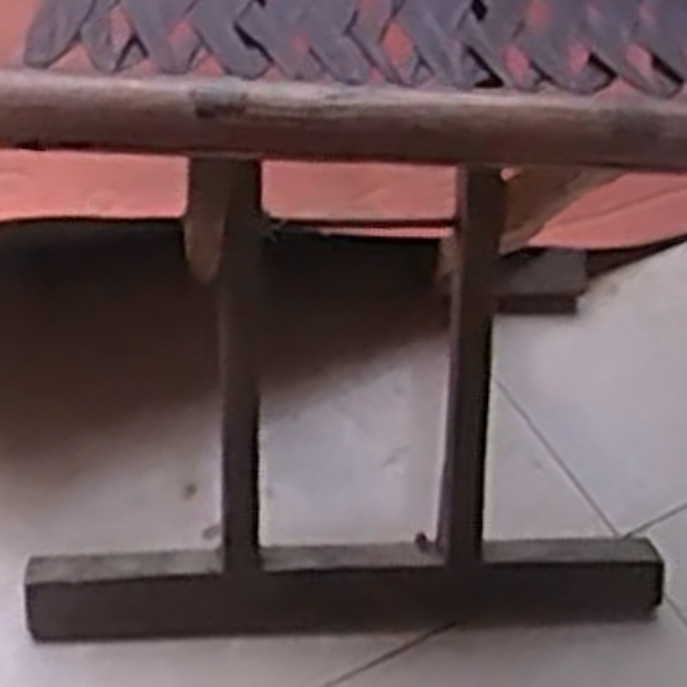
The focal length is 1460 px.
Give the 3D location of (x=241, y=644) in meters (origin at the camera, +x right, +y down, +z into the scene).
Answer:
(-0.050, 0.147, 0.723)

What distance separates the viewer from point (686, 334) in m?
0.881

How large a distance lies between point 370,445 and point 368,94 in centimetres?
35.4

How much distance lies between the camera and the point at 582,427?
824mm

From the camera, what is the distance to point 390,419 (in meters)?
0.823

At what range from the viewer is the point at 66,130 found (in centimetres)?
48.3

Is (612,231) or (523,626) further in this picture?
(612,231)

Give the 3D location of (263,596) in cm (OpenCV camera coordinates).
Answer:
(-4.0, 12.4, 72.3)

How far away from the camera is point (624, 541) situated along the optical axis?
2.484ft

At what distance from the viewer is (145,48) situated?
51.0 centimetres

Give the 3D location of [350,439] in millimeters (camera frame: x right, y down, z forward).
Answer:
(4, 54, 822)

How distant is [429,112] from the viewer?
1.615 ft

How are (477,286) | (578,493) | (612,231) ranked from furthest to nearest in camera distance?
(612,231) > (578,493) > (477,286)

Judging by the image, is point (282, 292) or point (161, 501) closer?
point (161, 501)

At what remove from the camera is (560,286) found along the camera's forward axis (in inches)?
34.57

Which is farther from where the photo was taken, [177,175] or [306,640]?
[177,175]

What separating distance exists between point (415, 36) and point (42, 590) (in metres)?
0.337

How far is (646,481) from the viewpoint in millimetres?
799

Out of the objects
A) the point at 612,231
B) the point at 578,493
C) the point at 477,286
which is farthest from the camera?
the point at 612,231

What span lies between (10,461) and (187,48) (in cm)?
33.6

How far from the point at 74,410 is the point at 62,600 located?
0.412 ft

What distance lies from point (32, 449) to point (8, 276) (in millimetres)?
126

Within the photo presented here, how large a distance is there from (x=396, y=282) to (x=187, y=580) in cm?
23.0
